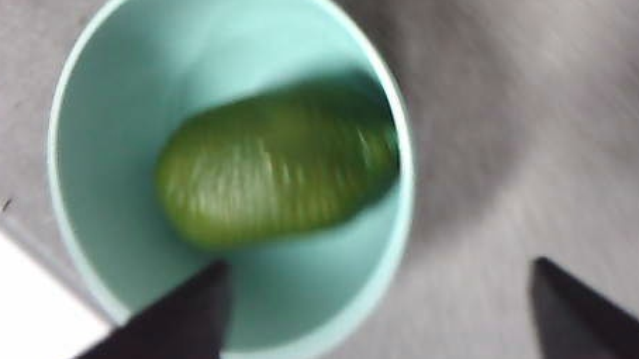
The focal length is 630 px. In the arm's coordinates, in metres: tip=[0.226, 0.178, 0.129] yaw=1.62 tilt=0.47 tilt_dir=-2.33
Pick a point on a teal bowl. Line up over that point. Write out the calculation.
Teal bowl: at (203, 34)
Where the gripper would land: (477, 202)
Gap right in the picture ≈ -0.090 m
Gap up in the picture ≈ 0.058 m
Picture right, in the arm's axes = (cos(yaw), sin(yaw)) = (cos(1.62), sin(1.62)) = (-0.049, 0.999)
Picture up, in the arm's axes = (-sin(yaw), cos(yaw)) = (-0.999, -0.049)
Move = gap right × picture right + gap up × picture up = -0.090 × (-0.049, 0.999) + 0.058 × (-0.999, -0.049) = (-0.054, -0.093) m
Target = tip + move = (0.226, 0.178) + (-0.054, -0.093) = (0.172, 0.085) m
Distance to move = √((-0.054)² + (-0.093)²) = 0.108 m
Lined up before the move (within 0.02 m)? 0.108 ≥ 0.02, so no
